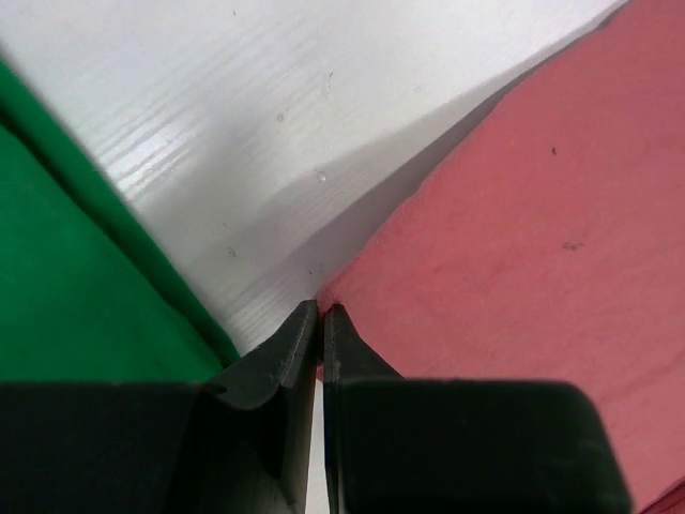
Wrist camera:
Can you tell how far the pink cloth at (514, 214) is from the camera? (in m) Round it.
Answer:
Roughly 0.20 meters
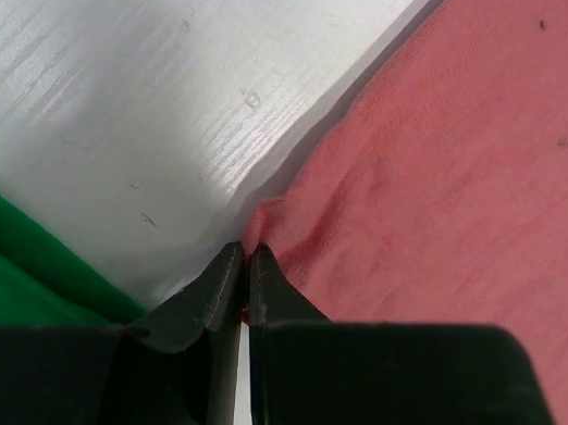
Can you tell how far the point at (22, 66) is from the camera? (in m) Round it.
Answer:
Roughly 0.11 meters
